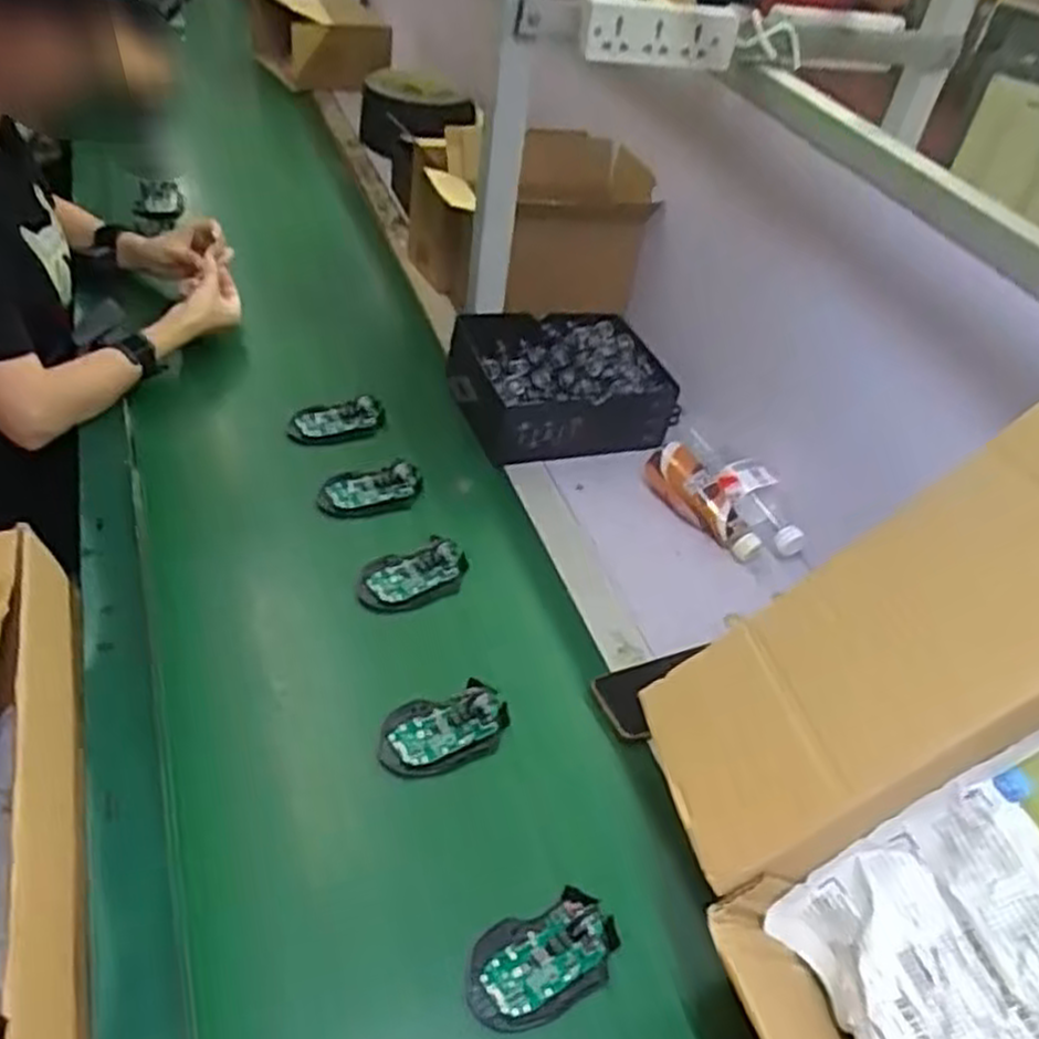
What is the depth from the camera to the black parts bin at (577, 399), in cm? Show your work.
Opposite edges: (451, 391), (677, 383)
True size parallel to the image plane ~ 28.1 cm
Apparent size = sqrt((677 - 451)**2 + (391 - 383)**2) = 226 px
Focal length ~ 860 px
Depth = focal length * true size / apparent size = 860 * 28.1 / 226 = 106.9 cm
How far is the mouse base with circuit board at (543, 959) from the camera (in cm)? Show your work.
Opposite edges: (467, 999), (616, 924)
True size parallel to the image plane ~ 11.9 cm
Apparent size = sqrt((616 - 467)**2 + (999 - 924)**2) = 167 px
Depth = focal length * true size / apparent size = 860 * 11.9 / 167 = 61.3 cm
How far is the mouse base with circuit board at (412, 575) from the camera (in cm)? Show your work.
Opposite edges: (358, 599), (466, 556)
True size parallel to the image plane ~ 11.7 cm
Apparent size = sqrt((466 - 358)**2 + (599 - 556)**2) = 116 px
Depth = focal length * true size / apparent size = 860 * 11.7 / 116 = 86.7 cm
